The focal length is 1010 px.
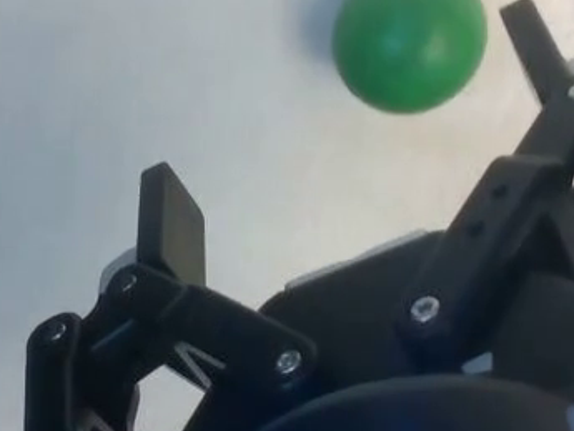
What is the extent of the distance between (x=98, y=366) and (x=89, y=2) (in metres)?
0.17

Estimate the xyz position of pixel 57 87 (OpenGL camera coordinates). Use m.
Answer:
(-0.077, 0.043, -0.337)

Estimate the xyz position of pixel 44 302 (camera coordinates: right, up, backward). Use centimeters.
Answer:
(-9.6, -3.4, -39.3)

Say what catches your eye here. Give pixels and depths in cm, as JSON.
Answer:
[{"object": "ball", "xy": [411, 35], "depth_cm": 28.1}]

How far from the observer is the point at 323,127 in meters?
0.34

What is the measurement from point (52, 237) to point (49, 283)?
23 mm

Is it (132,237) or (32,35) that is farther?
(132,237)

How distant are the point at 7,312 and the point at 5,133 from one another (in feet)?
0.28

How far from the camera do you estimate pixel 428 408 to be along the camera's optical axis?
0.385 feet

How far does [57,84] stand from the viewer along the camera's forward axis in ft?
1.10

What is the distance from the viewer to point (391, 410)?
11.9 cm

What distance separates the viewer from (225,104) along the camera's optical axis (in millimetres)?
340

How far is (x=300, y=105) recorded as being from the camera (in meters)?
0.34

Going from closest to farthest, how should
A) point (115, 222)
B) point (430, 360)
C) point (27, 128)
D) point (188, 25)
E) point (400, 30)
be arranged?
point (430, 360), point (400, 30), point (188, 25), point (27, 128), point (115, 222)

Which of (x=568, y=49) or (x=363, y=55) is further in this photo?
(x=568, y=49)

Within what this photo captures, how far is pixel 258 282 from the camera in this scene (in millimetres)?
385

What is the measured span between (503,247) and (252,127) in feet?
0.69

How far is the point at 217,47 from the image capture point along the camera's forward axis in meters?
0.33
